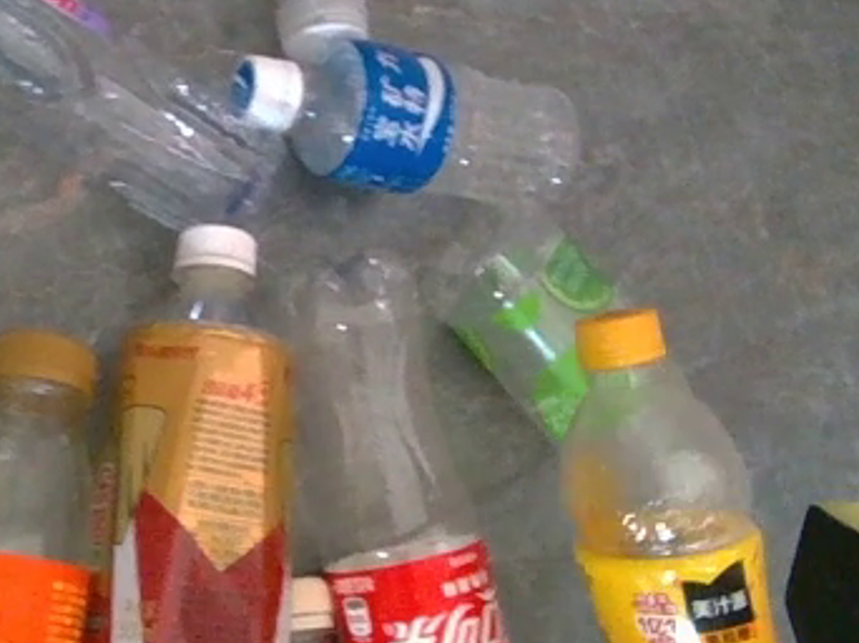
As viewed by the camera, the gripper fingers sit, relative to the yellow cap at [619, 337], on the left.
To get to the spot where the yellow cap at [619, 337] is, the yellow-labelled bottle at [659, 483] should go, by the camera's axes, 0.5 centimeters to the left, 4.6 centimeters up and 2.8 centimeters forward.
